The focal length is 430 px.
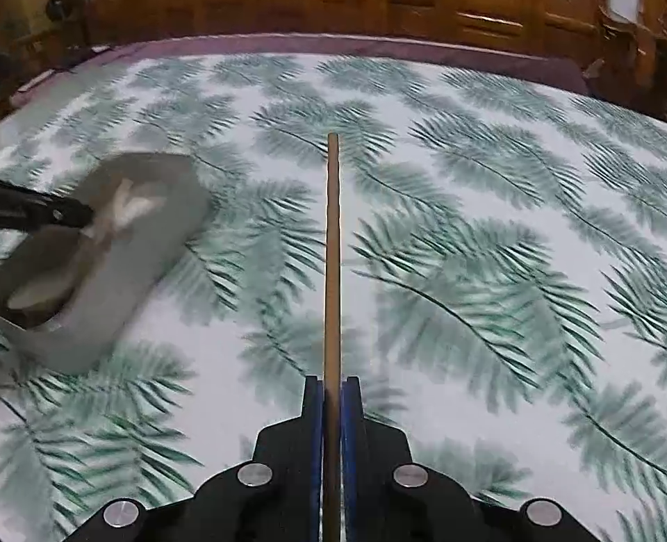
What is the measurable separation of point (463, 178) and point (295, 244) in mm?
182

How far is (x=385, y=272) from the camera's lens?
12.51 inches

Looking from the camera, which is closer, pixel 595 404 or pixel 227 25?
pixel 595 404

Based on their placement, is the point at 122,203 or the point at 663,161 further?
the point at 663,161

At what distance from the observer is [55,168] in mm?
503

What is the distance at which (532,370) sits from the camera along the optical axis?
24.9 centimetres

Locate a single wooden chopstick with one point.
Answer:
(332,249)

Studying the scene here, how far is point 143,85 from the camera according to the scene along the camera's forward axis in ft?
2.33

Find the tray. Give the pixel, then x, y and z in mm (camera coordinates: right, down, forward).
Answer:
[140, 263], at (-145, -7, 298)

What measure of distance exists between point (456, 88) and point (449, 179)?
0.26 m

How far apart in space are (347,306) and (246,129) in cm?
31.5

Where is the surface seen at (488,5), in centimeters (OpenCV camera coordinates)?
(46.3, -80.2, 104.6)

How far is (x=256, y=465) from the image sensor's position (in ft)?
0.26

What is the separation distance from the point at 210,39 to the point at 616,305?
1552 mm

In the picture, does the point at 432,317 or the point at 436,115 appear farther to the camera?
the point at 436,115

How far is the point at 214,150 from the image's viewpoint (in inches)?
18.74

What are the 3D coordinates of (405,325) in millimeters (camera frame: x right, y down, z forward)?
(48, 36, 282)

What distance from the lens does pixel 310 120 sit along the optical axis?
0.51 metres

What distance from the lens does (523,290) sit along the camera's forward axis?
29.7cm
